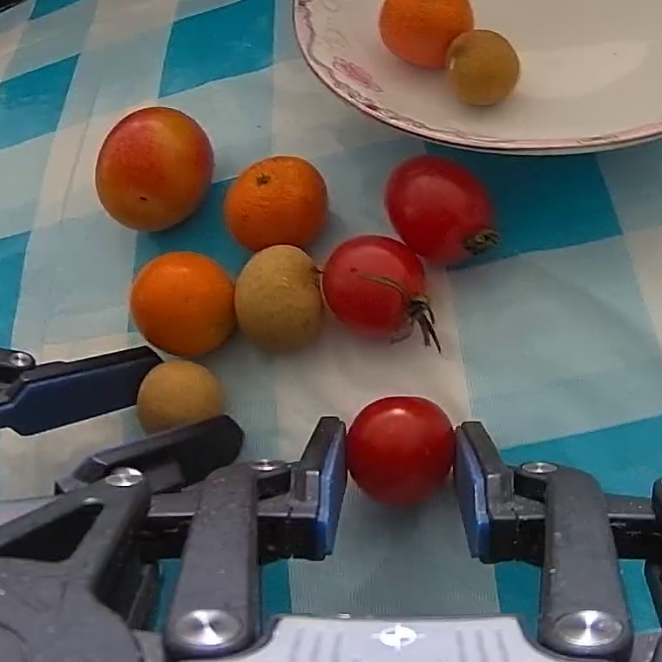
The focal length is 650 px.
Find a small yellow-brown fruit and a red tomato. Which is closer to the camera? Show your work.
Small yellow-brown fruit: pixel (484, 66), depth ≈ 20.1 cm
Red tomato: pixel (401, 435), depth ≈ 13.6 cm
Compare the depths: 13.6 < 20.1
Answer: red tomato
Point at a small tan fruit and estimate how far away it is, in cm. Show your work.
Position in the image: (276, 287)
Endpoints: (278, 245), (278, 351)
Span in the image = 351 - 245 = 106 px
Real span ≈ 3.1 cm
Distance = focal length × real span / span in the image = 650 × 3.1 / 106 = 19.0 cm
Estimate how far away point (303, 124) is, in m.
0.241
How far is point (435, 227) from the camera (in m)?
0.185
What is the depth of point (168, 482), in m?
0.151
